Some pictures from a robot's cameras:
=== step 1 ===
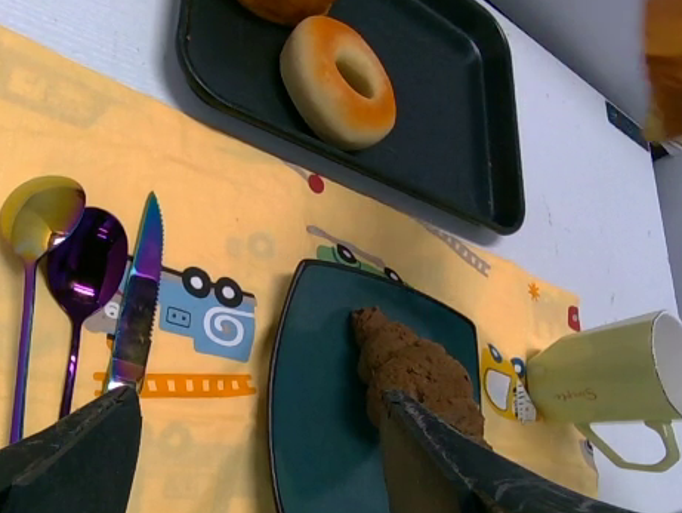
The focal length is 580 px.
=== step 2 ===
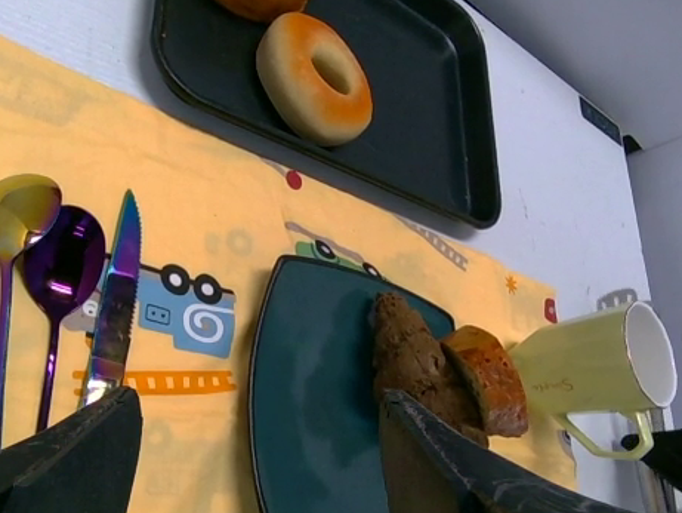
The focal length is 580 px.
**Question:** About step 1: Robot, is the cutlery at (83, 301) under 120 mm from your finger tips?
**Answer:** no

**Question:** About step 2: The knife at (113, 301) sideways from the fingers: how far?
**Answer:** left by 84 mm

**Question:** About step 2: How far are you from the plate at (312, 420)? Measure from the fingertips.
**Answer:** 212 mm

